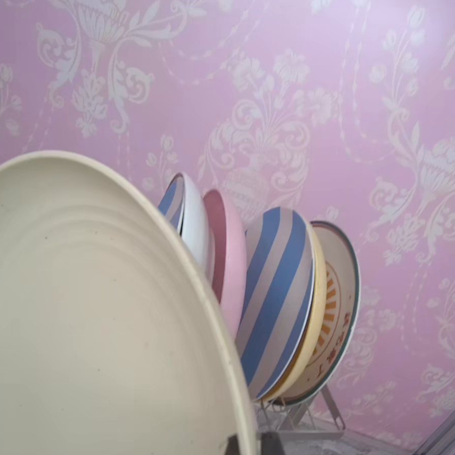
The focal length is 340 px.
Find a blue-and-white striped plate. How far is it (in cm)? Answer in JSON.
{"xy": [276, 238], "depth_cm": 38.1}
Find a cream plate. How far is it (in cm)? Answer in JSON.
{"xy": [73, 403], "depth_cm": 14.4}
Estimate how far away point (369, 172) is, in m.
0.552
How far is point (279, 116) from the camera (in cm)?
52.7
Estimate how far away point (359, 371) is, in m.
0.728
